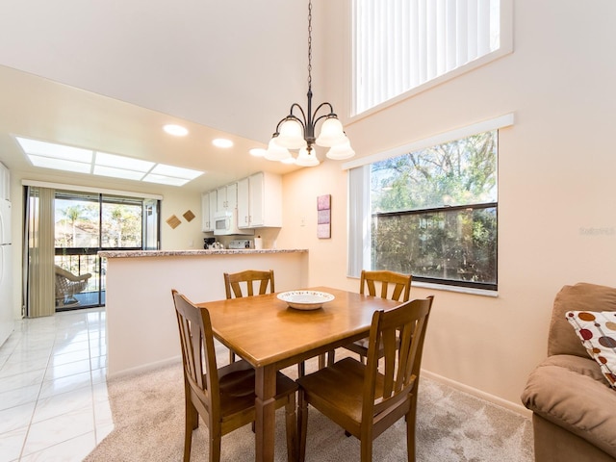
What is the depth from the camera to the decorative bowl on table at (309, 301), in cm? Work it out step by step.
Opposite edges: (277, 298), (334, 298)
True size parallel to the image plane ≈ 37.9 cm
Apparent size = 334 - 277 = 57 px
Focal length ≈ 260 px
Distance from the camera = focal length · true size / apparent size = 260 · 37.9 / 57 = 172.9 cm
